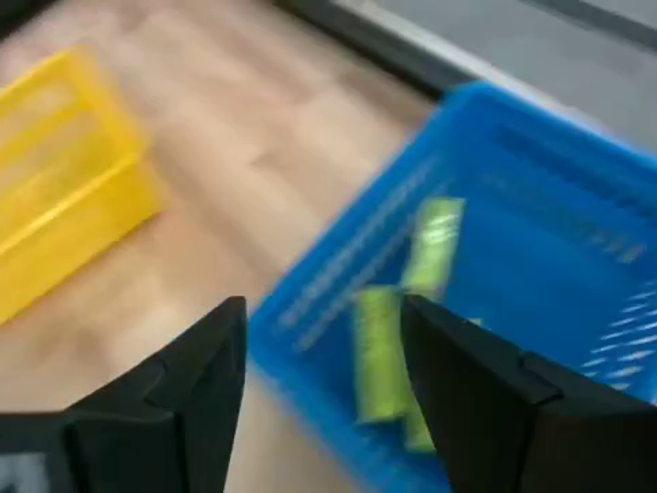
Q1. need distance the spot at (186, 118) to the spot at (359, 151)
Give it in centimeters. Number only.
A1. 12.1

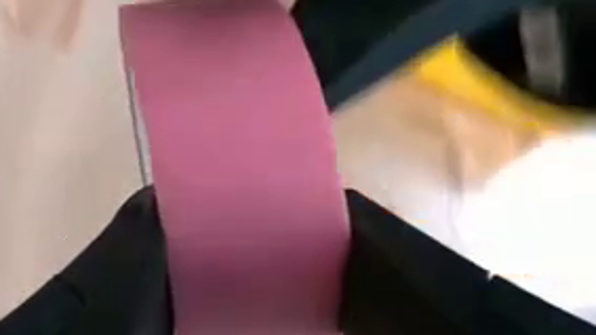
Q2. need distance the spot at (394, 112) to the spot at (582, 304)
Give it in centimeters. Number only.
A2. 14.3

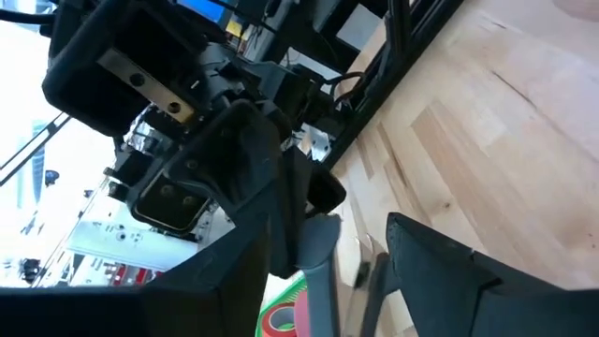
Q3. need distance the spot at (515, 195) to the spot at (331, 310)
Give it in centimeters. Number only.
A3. 18.2

